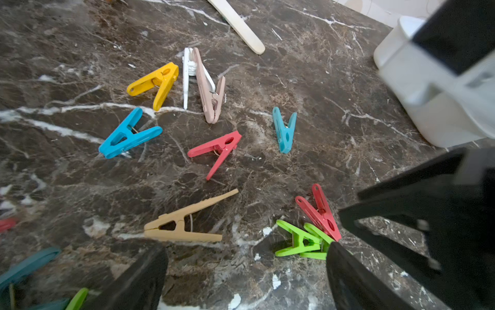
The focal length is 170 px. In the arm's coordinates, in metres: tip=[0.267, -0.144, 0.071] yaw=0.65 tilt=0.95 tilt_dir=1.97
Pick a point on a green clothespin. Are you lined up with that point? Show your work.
Green clothespin: pixel (299, 235)
Spot straight below the gripper: (221, 248)
Offset right in the picture ~ 0.073 m
Offset up in the picture ~ 0.011 m
Picture right, in the arm's axes = (cos(yaw), sin(yaw)) = (cos(0.65), sin(0.65)) = (0.796, 0.605)
Picture up, in the arm's axes = (-sin(yaw), cos(yaw)) = (-0.605, 0.796)
Move = offset right * picture right + offset up * picture up = 0.073 * (0.796, 0.605) + 0.011 * (-0.605, 0.796) = (0.051, 0.053) m
Target = tip + move = (0.267, -0.144) + (0.051, 0.053) = (0.318, -0.091) m
Length of the move = sqrt(0.051**2 + 0.053**2) = 0.074 m
Lined up (within 0.02 m)? 0.074 >= 0.02, so no
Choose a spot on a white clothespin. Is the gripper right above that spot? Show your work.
White clothespin: pixel (189, 65)
Spot straight below the gripper: (221, 248)
Offset right in the picture ~ -0.049 m
Offset up in the picture ~ 0.172 m
Picture right, in the arm's axes = (cos(yaw), sin(yaw)) = (cos(0.65), sin(0.65)) = (0.796, 0.605)
Picture up, in the arm's axes = (-sin(yaw), cos(yaw)) = (-0.605, 0.796)
Move = offset right * picture right + offset up * picture up = -0.049 * (0.796, 0.605) + 0.172 * (-0.605, 0.796) = (-0.143, 0.107) m
Target = tip + move = (0.267, -0.144) + (-0.143, 0.107) = (0.124, -0.037) m
Length of the move = sqrt((-0.143)**2 + 0.107**2) = 0.179 m
Lined up (within 0.02 m)? 0.179 >= 0.02, so no
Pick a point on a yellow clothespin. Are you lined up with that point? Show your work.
Yellow clothespin: pixel (162, 78)
Spot straight below the gripper: (221, 248)
Offset right in the picture ~ -0.073 m
Offset up in the picture ~ 0.147 m
Picture right, in the arm's axes = (cos(yaw), sin(yaw)) = (cos(0.65), sin(0.65)) = (0.796, 0.605)
Picture up, in the arm's axes = (-sin(yaw), cos(yaw)) = (-0.605, 0.796)
Move = offset right * picture right + offset up * picture up = -0.073 * (0.796, 0.605) + 0.147 * (-0.605, 0.796) = (-0.147, 0.073) m
Target = tip + move = (0.267, -0.144) + (-0.147, 0.073) = (0.120, -0.071) m
Length of the move = sqrt((-0.147)**2 + 0.073**2) = 0.164 m
Lined up (within 0.02 m)? 0.164 >= 0.02, so no
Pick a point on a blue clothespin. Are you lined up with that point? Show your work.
Blue clothespin: pixel (112, 146)
Spot straight below the gripper: (221, 248)
Offset right in the picture ~ -0.098 m
Offset up in the picture ~ 0.072 m
Picture right, in the arm's axes = (cos(yaw), sin(yaw)) = (cos(0.65), sin(0.65)) = (0.796, 0.605)
Picture up, in the arm's axes = (-sin(yaw), cos(yaw)) = (-0.605, 0.796)
Move = offset right * picture right + offset up * picture up = -0.098 * (0.796, 0.605) + 0.072 * (-0.605, 0.796) = (-0.122, -0.002) m
Target = tip + move = (0.267, -0.144) + (-0.122, -0.002) = (0.145, -0.146) m
Length of the move = sqrt((-0.122)**2 + (-0.002)**2) = 0.122 m
Lined up (within 0.02 m)? 0.122 >= 0.02, so no
